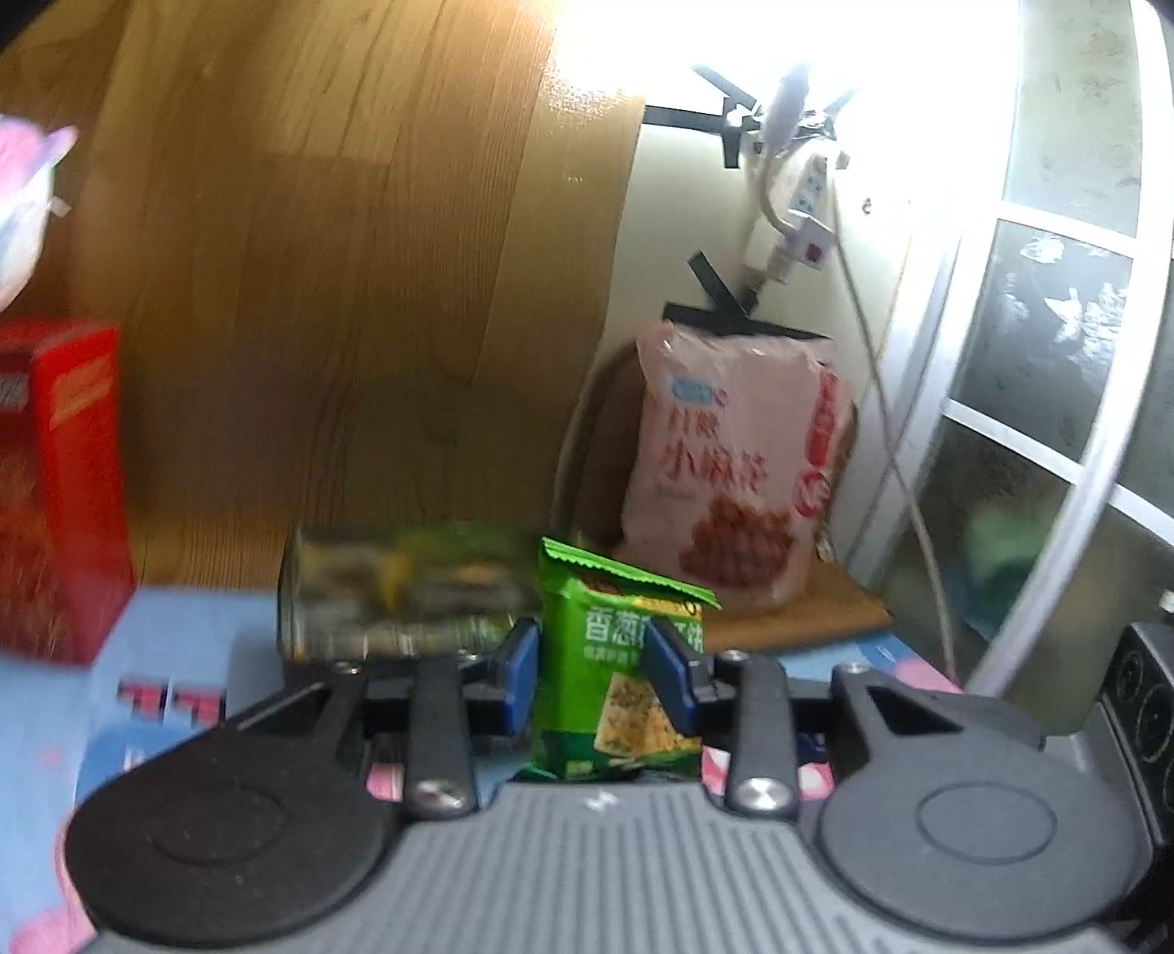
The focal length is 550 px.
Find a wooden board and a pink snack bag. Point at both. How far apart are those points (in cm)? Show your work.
Wooden board: at (344, 223), depth ≈ 29.4 cm
Pink snack bag: at (743, 419), depth ≈ 43.9 cm
Gap across the image ≈ 30.7 cm
Depth gap = 43.9 - 29.4 = 14.5 cm
Straight-line distance = sqrt(gap across the image^2 + depth gap^2) = sqrt(30.7^2 + 14.5^2) = 34.0 cm
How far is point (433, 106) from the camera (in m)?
0.283
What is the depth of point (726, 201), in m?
0.427
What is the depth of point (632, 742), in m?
0.145
